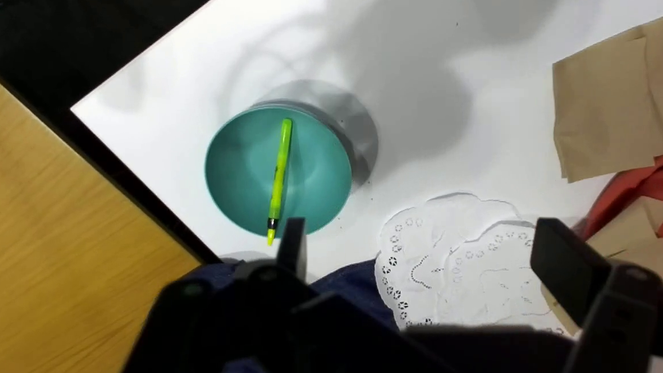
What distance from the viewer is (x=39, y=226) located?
0.568 metres

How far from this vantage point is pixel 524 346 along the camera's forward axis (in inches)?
3.53

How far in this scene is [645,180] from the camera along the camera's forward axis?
0.576 m

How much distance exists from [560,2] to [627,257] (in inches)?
13.92

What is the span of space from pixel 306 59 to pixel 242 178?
173 mm

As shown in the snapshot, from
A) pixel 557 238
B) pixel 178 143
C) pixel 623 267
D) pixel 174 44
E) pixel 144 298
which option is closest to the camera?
pixel 623 267

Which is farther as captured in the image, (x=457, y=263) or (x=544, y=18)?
(x=457, y=263)

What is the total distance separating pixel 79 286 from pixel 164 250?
14.1cm

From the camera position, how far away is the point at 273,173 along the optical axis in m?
0.560

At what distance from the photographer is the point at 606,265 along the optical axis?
12.5 centimetres

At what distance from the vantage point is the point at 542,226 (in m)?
0.151

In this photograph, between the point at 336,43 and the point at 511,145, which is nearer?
the point at 336,43

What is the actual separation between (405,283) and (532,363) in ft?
1.933

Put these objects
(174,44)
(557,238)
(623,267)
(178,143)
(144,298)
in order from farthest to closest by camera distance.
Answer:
(144,298)
(178,143)
(174,44)
(557,238)
(623,267)

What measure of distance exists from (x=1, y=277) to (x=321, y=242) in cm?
45.2

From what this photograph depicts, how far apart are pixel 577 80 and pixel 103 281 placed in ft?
2.302

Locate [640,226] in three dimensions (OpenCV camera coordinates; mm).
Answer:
(409, 52, 550)

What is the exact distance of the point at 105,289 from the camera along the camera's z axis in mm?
623

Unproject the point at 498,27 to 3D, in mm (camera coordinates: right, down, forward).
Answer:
(197, -188, 491)

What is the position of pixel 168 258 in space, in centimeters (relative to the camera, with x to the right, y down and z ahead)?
(-23.2, 10.2, 60.5)

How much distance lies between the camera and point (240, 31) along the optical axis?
479mm

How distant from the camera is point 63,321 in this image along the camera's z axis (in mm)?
645

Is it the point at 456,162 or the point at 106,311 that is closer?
the point at 456,162
